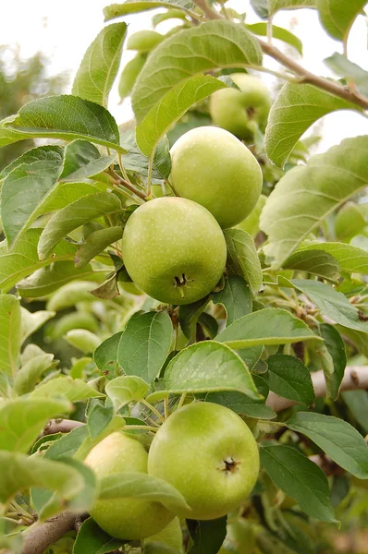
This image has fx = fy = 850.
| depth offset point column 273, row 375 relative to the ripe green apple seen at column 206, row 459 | 155 mm |
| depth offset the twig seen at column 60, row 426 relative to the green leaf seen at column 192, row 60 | 170 mm |
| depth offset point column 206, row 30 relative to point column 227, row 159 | -117 mm |
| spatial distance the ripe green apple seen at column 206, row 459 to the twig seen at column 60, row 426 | 202 mm |
